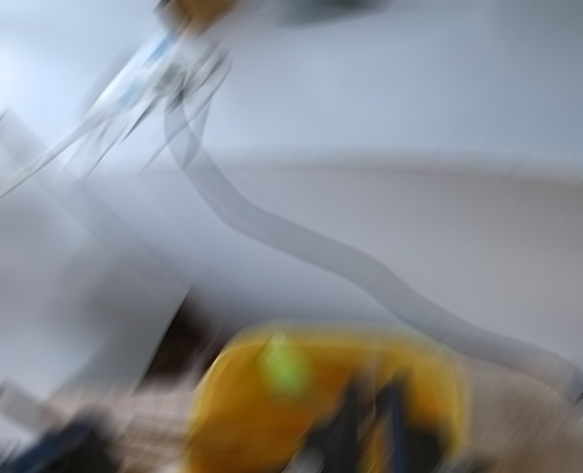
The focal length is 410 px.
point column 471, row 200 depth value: 18.3 centimeters
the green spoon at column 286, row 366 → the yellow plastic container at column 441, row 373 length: 9.0 centimeters
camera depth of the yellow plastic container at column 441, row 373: 16.1 centimeters
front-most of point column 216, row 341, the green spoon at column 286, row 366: the green spoon at column 286, row 366
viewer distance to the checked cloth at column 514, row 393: 26.0 centimeters
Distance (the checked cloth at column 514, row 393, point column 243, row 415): 20.3 centimeters
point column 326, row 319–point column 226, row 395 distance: 23.3 centimeters
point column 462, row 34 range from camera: 24.3 centimeters
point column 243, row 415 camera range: 22.8 centimeters
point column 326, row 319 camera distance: 44.2 centimeters
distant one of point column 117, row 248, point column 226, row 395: point column 117, row 248
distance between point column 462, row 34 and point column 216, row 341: 70.2 centimeters
